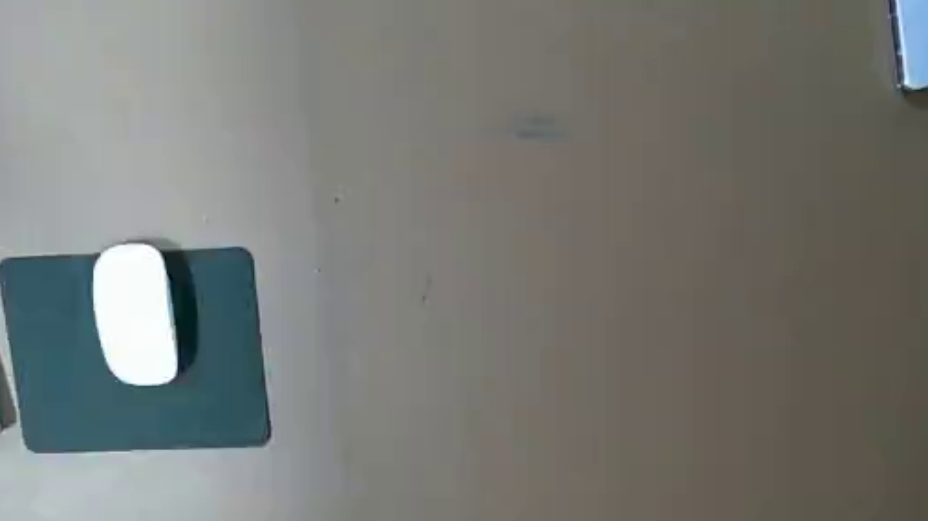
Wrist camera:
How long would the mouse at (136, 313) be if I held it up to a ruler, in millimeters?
113 millimeters.
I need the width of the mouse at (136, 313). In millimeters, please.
63 millimeters.
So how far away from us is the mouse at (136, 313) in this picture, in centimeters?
55.4 centimeters.
